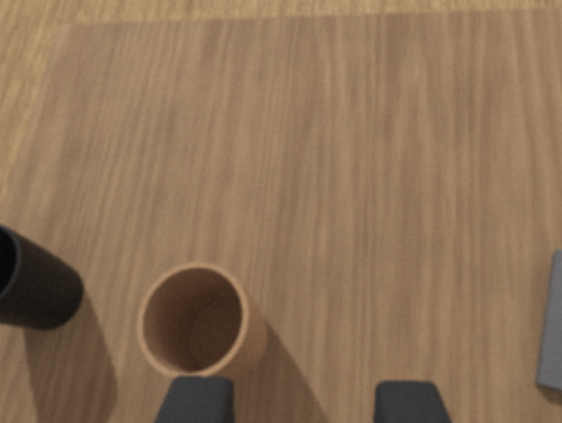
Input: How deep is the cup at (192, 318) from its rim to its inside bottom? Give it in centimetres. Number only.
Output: 5.7
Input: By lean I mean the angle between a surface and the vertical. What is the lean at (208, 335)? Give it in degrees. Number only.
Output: 90
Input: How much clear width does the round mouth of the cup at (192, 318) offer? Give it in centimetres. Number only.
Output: 4.9
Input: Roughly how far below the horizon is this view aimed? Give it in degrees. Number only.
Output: 67
